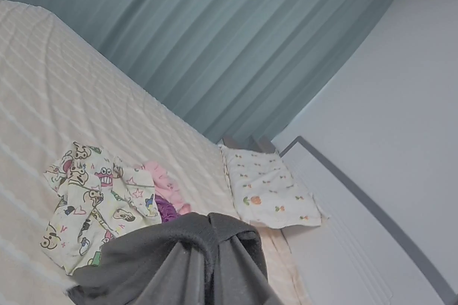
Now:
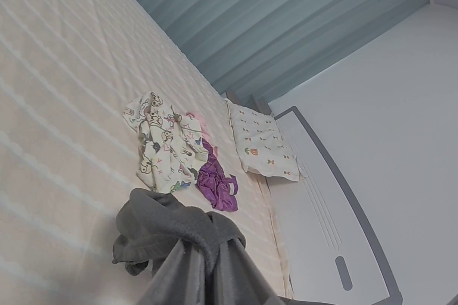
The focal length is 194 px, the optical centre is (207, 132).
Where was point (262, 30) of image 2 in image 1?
[244, 65]
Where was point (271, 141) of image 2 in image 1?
[278, 182]
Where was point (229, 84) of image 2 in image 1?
[224, 129]
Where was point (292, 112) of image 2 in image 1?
[297, 143]
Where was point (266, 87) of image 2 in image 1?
[266, 124]
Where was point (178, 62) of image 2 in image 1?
[152, 113]
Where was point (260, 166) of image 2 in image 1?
[266, 217]
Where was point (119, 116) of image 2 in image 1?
[37, 174]
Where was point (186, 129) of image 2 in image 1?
[131, 185]
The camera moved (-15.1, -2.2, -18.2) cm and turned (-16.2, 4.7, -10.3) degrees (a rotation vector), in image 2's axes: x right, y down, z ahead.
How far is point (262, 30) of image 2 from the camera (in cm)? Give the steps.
Same point in image 1: (244, 65)
Lens distortion: too large to triangulate
Depth by eye: about 147.1 cm
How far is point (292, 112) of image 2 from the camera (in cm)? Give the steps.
Same point in image 1: (297, 143)
Lens distortion: too large to triangulate
Depth by eye: about 150.8 cm
